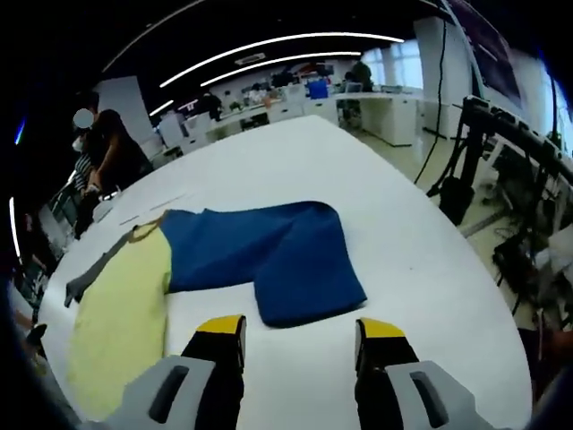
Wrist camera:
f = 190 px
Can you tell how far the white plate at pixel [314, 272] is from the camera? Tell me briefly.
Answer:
I can't see the white plate here.
For the log: distance between the blue sleeve at pixel [269, 251] and pixel [299, 331]? Tell me briefly.
Answer:
The distance is about 9.1 centimeters.
